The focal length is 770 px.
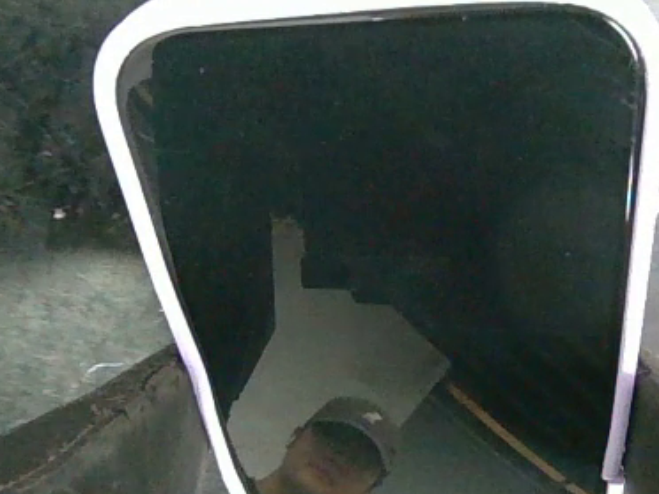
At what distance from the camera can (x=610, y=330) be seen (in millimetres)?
118

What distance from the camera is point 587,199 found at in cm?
10.8

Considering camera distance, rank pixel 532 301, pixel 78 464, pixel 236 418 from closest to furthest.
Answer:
1. pixel 78 464
2. pixel 532 301
3. pixel 236 418

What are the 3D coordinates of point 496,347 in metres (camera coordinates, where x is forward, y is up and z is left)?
(0.123, -0.017, -0.028)

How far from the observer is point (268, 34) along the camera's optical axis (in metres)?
0.104

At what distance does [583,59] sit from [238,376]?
0.077 metres

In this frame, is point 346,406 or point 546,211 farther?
point 346,406

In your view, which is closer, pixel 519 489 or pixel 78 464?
pixel 78 464

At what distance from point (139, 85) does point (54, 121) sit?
48 millimetres

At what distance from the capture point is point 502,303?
0.119m

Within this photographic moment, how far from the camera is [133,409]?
0.112m

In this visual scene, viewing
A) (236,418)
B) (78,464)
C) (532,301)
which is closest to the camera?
(78,464)

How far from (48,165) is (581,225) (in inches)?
4.05

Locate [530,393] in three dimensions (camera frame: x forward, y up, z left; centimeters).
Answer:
(12.6, -2.5, -3.4)

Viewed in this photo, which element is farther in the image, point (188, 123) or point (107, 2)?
point (107, 2)

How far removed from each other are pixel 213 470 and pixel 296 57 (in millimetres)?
141

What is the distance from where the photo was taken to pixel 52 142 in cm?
15.4

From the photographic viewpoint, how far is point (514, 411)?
0.129 metres

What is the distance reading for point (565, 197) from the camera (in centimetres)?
10.8

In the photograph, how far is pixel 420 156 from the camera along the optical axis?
110mm

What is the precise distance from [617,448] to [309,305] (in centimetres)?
6.0

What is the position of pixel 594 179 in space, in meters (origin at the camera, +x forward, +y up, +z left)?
(0.106, 0.010, -0.038)
